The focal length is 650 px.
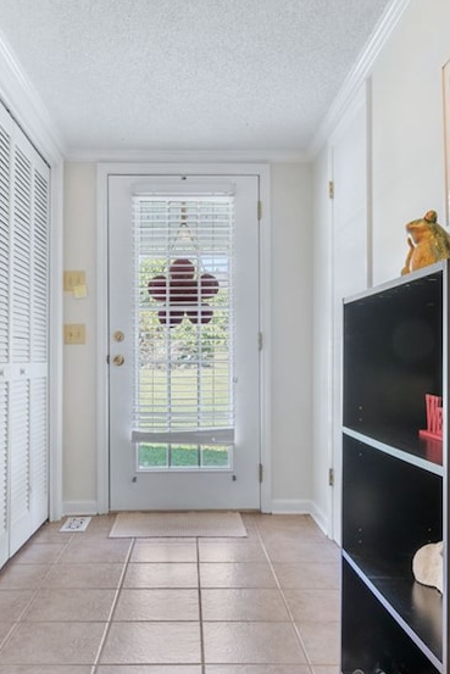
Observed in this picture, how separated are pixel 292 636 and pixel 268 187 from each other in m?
2.59

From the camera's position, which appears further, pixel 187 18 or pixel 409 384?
pixel 187 18

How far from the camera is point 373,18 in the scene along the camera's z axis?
240 cm

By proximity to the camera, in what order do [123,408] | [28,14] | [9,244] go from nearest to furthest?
1. [28,14]
2. [9,244]
3. [123,408]

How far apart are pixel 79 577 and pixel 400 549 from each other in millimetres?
1553

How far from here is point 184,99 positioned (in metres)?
3.10

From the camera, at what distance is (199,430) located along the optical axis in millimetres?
3842

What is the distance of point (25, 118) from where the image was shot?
303cm

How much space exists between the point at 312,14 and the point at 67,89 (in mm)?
1228

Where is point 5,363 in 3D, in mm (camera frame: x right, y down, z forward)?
(-972, 118, 2808)

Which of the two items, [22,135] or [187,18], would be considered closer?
[187,18]

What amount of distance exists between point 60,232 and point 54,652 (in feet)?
7.87

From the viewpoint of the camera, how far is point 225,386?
3.87m

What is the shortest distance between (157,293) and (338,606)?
2021 millimetres

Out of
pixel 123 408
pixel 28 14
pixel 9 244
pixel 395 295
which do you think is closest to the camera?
pixel 395 295

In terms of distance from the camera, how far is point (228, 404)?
3880mm

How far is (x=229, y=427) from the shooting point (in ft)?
12.7

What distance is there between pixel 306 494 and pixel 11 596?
1953mm

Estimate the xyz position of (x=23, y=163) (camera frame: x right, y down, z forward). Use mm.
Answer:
(-997, -858, 3132)

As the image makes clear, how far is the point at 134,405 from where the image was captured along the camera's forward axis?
3828 mm

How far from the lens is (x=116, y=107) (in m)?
3.20

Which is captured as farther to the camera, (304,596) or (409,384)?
(304,596)

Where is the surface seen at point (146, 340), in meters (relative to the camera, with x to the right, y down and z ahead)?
(-0.47, 0.02, 3.83)
